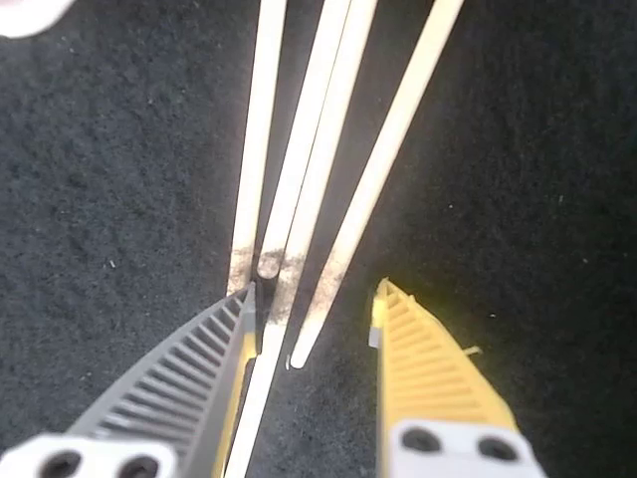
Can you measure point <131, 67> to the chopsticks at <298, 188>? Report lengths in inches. about 2.2 in
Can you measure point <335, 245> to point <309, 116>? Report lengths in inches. about 1.4 in
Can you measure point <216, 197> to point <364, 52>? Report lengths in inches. about 2.1 in
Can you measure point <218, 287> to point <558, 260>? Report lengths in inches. about 3.6 in
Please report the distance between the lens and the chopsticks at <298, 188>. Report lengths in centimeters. about 12.0 cm
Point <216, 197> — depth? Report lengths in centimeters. about 12.4 cm
